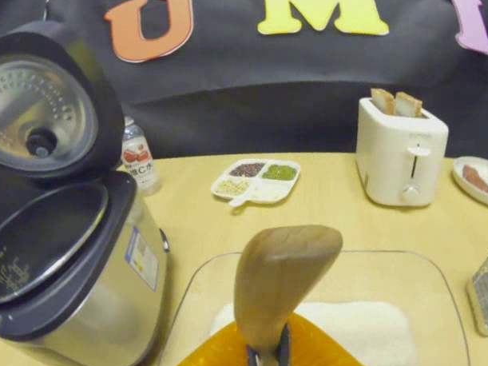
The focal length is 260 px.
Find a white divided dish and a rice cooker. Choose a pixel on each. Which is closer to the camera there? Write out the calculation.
White divided dish: pixel (256, 179), depth ≈ 51.9 cm
Rice cooker: pixel (71, 274), depth ≈ 14.2 cm
Comparison: 14.2 < 51.9
Answer: rice cooker
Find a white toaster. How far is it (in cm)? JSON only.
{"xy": [399, 152], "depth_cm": 33.3}
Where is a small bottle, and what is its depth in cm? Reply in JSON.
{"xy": [139, 157], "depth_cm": 47.0}
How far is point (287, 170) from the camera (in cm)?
53.6
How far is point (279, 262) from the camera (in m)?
0.079
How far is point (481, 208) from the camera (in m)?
0.362
